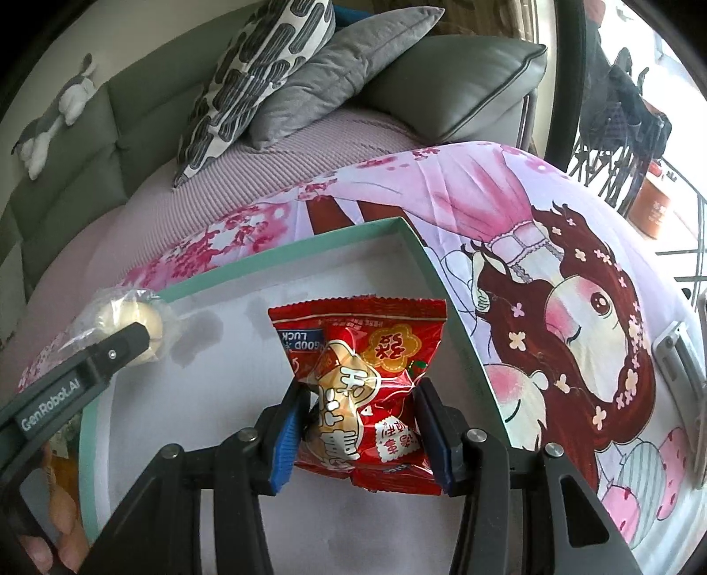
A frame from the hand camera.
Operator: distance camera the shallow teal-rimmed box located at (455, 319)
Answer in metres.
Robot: Around 0.132 metres
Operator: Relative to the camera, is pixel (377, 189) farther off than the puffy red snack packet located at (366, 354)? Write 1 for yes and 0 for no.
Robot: 1
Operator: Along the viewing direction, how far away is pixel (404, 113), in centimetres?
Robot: Around 33.8 centimetres
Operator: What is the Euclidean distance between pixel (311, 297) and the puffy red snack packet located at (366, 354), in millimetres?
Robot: Around 97 millimetres
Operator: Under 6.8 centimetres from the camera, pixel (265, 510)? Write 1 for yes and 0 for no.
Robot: 0
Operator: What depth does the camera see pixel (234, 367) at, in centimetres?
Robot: Around 16.4 centimetres
